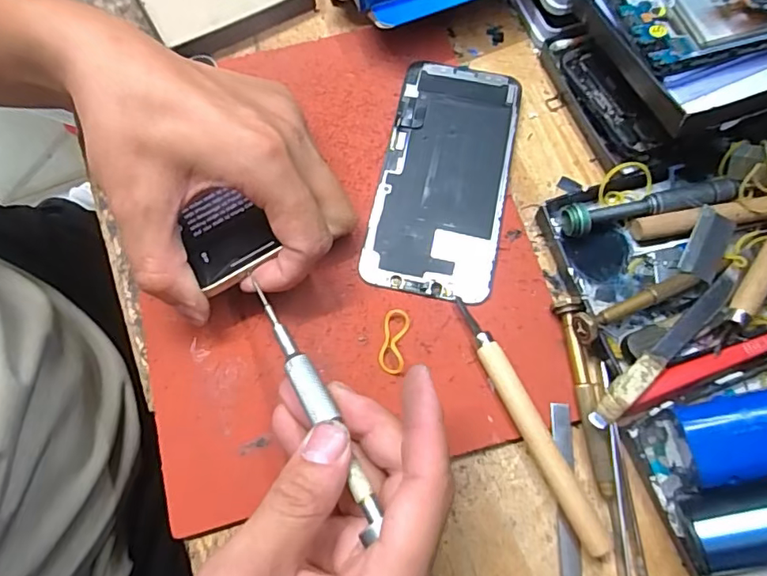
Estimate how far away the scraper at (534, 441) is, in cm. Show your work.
Edge pixels: (458, 298), (604, 557)
Real span across the view ≈ 13.8 cm
Apparent span = sqrt((604 - 458)^2 + (557 - 298)^2) = 297 px
Focal length ≈ 530 px
Depth = focal length * real span / apparent span = 530 * 13.8 / 297 = 24.6 cm
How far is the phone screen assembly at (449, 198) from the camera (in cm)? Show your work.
Edge pixels: (466, 68), (421, 295)
Real span across the view ≈ 12.7 cm
Apparent span = sqrt((466 - 421)^2 + (295 - 68)^2) = 231 px
Depth = focal length * real span / apparent span = 530 * 12.7 / 231 = 29.1 cm
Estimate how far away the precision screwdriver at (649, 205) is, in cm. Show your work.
Edge pixels: (560, 225), (738, 182)
Real span across the view ≈ 9.5 cm
Apparent span = sqrt((738 - 560)^2 + (225 - 182)^2) = 183 px
Depth = focal length * real span / apparent span = 530 * 9.5 / 183 = 27.5 cm
